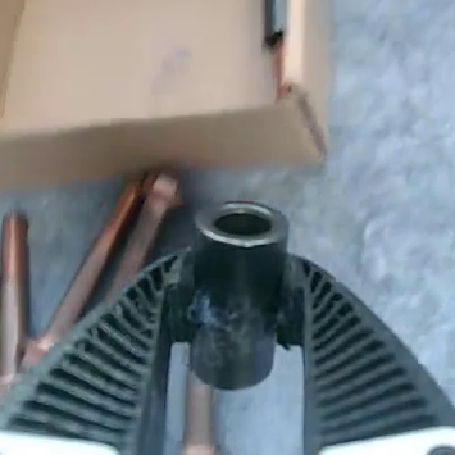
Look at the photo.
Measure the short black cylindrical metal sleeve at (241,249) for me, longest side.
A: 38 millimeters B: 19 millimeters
A
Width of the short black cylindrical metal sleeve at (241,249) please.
17 millimeters
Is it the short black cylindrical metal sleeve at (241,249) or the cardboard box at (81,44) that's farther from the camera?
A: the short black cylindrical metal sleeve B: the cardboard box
B
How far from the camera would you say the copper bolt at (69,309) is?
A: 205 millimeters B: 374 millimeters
A
